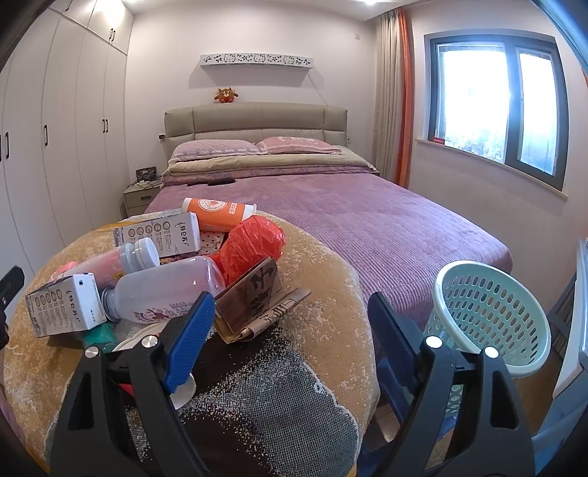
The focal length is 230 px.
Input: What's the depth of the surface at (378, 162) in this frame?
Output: Around 8.1 ft
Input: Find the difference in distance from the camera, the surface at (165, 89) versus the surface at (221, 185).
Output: Around 0.9 ft
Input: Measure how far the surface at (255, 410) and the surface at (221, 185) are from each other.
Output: Around 4.5 ft
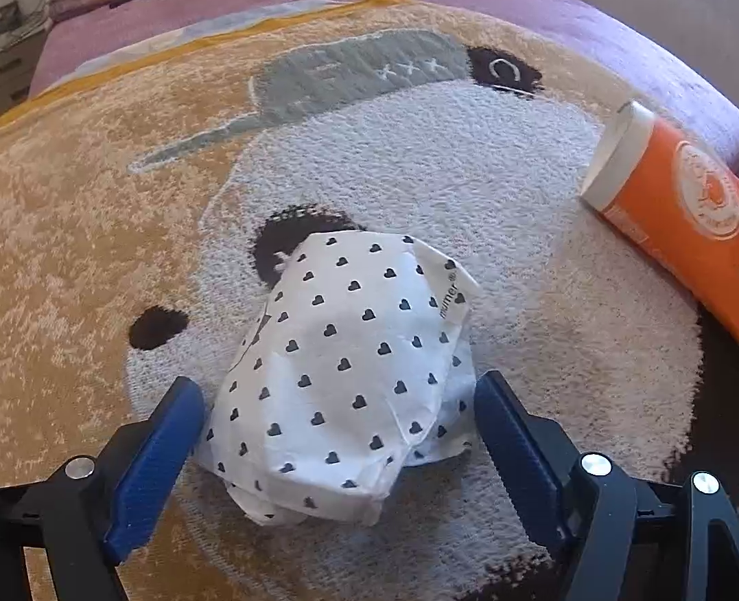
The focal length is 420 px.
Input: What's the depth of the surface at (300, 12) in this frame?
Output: Around 0.9 ft
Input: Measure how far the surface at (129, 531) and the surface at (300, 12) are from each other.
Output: Around 1.1 ft
